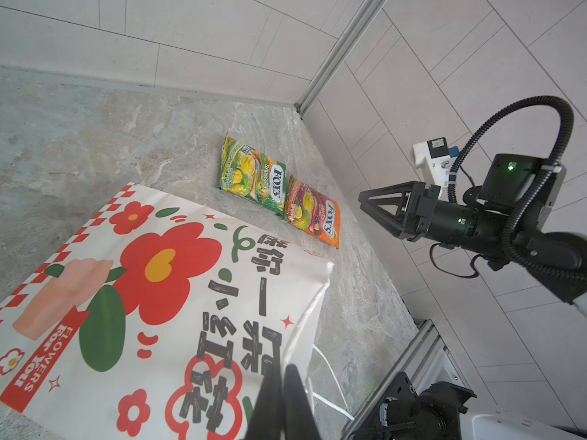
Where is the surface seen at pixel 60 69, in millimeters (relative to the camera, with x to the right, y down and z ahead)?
(-411, -248, 424)

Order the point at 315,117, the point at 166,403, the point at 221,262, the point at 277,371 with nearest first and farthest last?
the point at 277,371, the point at 166,403, the point at 221,262, the point at 315,117

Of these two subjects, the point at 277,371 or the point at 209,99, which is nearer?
the point at 277,371

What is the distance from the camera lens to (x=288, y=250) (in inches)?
8.81

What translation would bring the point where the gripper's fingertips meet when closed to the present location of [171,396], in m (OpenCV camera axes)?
(-0.071, 0.048, 0.054)

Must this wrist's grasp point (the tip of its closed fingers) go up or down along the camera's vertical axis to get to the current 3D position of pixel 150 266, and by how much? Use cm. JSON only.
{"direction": "up", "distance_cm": 1.9}

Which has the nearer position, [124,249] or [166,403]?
[166,403]

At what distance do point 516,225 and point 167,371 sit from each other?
0.427 metres

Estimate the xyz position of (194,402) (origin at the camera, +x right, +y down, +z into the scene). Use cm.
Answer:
(-6.2, 10.7, 14.5)

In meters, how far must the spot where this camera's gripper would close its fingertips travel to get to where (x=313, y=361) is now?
0.391

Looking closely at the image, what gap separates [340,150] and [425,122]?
242 mm

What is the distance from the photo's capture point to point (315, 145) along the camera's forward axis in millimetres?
778

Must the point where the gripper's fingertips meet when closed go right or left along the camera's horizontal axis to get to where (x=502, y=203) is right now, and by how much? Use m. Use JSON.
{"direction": "right", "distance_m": 0.288}

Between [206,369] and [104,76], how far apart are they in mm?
565

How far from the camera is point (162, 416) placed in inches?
5.50

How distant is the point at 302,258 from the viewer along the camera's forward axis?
219mm

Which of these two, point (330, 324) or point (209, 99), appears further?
point (209, 99)

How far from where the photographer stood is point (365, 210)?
0.433 m

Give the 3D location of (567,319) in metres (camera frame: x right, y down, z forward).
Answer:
(0.559, 0.190, 0.525)

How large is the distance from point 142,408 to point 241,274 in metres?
0.101

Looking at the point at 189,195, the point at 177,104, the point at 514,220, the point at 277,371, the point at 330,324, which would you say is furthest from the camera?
the point at 177,104

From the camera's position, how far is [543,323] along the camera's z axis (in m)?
0.550

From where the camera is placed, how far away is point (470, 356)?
2.144 ft

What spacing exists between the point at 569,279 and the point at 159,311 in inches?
16.96

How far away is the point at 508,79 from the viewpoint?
0.531m

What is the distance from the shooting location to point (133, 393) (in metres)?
0.144
